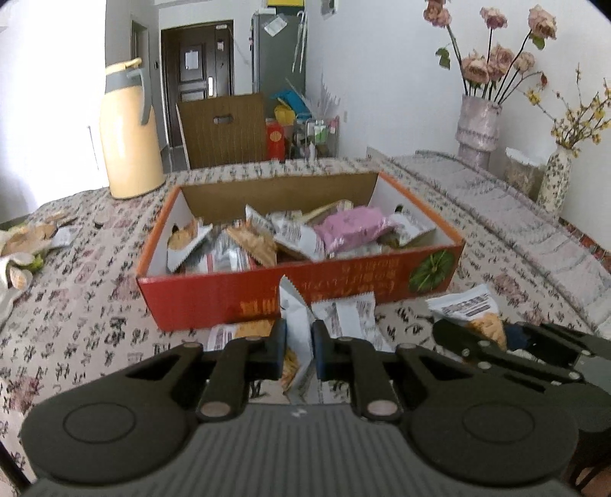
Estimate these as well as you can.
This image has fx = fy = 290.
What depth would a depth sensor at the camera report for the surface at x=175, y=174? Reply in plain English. About 0.668m from the camera.
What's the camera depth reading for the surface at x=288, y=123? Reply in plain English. 2.557m.
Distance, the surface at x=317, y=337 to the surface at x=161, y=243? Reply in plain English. They're about 0.241m apart.
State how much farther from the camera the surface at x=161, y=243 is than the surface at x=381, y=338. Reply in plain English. 0.050m behind.
